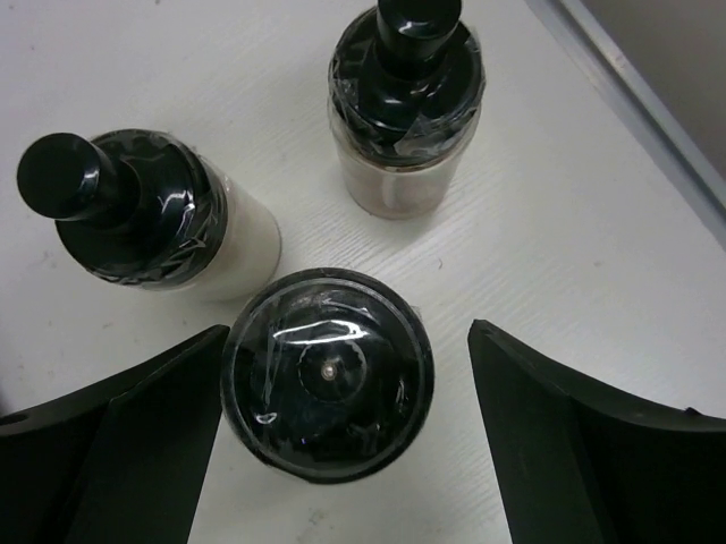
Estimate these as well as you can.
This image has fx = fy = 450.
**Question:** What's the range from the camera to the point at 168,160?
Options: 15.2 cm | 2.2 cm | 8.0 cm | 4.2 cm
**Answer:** 15.2 cm

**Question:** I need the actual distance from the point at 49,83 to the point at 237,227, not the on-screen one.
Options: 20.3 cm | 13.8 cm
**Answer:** 20.3 cm

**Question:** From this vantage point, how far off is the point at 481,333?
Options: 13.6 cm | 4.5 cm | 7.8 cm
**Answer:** 13.6 cm

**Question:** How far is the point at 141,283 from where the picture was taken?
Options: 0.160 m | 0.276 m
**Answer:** 0.160 m

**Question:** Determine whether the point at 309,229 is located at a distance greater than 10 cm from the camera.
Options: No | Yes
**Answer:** Yes

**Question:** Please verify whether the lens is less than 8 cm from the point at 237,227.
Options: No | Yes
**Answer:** No

